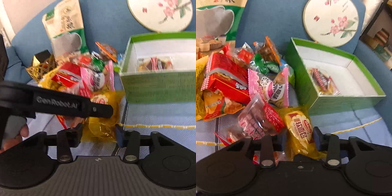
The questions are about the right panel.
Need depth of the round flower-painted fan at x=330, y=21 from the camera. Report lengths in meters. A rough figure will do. About 0.27 m.
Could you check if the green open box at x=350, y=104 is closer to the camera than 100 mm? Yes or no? No.
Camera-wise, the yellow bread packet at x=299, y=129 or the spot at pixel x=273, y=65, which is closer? The yellow bread packet at x=299, y=129.
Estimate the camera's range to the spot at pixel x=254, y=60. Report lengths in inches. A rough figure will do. About 8 in.
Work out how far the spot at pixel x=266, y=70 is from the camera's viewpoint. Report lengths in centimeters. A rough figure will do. About 22 cm.
